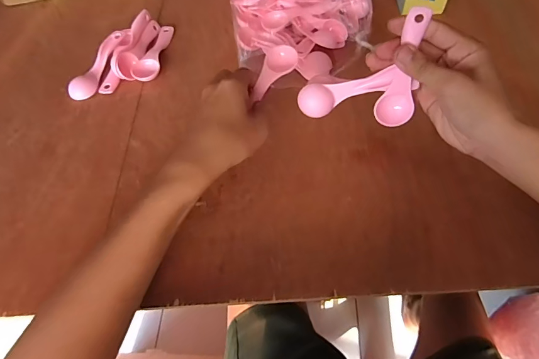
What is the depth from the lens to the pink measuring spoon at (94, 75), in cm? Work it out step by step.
Edge pixels: (126, 31), (71, 99)
Physical span across the line of sight: about 11.4 cm
Apparent span = sqrt((126 - 71)^2 + (99 - 31)^2) = 87 px
Focal length: about 360 px
Depth = focal length * physical span / apparent span = 360 * 11.4 / 87 = 47.2 cm
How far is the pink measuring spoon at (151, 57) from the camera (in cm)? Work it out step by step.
Edge pixels: (174, 28), (136, 80)
Physical span across the line of sight: about 8.7 cm
Apparent span = sqrt((174 - 136)^2 + (80 - 28)^2) = 64 px
Depth = focal length * physical span / apparent span = 360 * 8.7 / 64 = 48.9 cm
